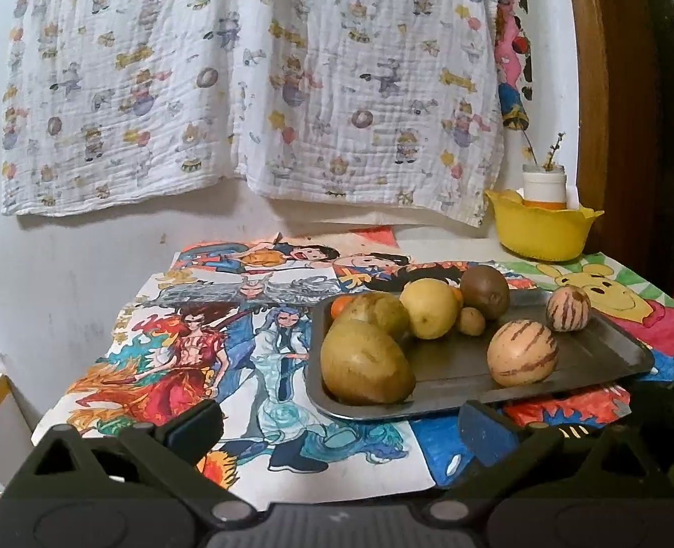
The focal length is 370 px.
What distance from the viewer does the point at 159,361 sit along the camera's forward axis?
0.30 meters

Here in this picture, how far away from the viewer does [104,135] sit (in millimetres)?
529

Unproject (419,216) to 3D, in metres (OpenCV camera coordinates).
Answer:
(0.153, -0.108, 0.672)

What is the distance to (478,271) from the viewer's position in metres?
0.36

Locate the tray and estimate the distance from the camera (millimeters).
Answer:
[602,352], 285 millimeters

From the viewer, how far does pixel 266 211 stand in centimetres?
64.0

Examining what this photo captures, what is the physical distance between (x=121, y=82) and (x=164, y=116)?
116 mm

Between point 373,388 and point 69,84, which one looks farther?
point 69,84

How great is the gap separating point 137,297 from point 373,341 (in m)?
0.31

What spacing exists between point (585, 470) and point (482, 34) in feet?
2.34

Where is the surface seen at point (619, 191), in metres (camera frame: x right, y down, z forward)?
(0.556, -0.180, 0.567)

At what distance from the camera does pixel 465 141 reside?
24.20 inches

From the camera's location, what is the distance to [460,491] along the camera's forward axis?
0.06 metres

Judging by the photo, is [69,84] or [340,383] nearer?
[340,383]

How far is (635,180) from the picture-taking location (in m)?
0.56

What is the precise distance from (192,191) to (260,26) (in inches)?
12.01

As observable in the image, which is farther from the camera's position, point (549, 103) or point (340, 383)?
point (549, 103)

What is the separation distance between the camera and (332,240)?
25.77 inches
